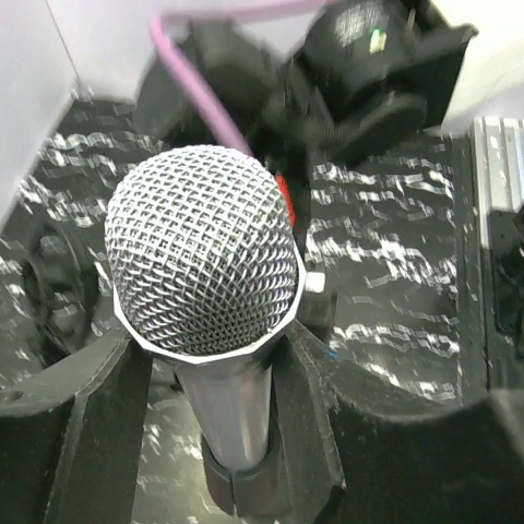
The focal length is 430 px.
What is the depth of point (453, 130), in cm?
74.2
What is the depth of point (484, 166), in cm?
68.8
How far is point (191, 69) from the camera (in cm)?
20.4
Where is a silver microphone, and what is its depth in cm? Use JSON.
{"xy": [206, 266], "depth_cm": 8.1}
